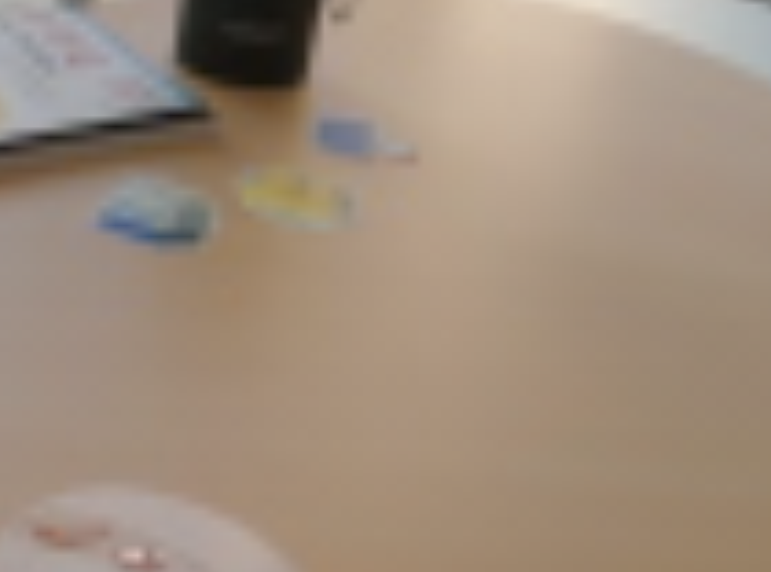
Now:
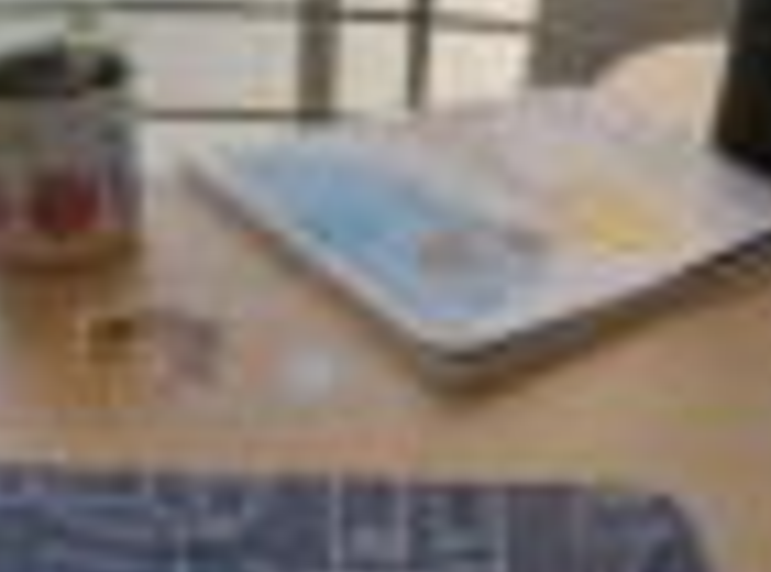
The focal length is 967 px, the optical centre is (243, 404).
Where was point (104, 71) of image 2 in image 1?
out of view
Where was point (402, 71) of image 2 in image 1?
hidden
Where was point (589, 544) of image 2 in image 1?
out of view
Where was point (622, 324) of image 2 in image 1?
out of view
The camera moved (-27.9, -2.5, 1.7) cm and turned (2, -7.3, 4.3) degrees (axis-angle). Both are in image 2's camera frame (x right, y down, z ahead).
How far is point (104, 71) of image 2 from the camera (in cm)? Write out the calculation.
Same point in image 1: out of view, so can't triangulate
Depth by eye ≈ 36.5 cm
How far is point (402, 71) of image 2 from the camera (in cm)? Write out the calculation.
Same point in image 1: hidden, so can't triangulate
Depth by eye ≈ 167.0 cm
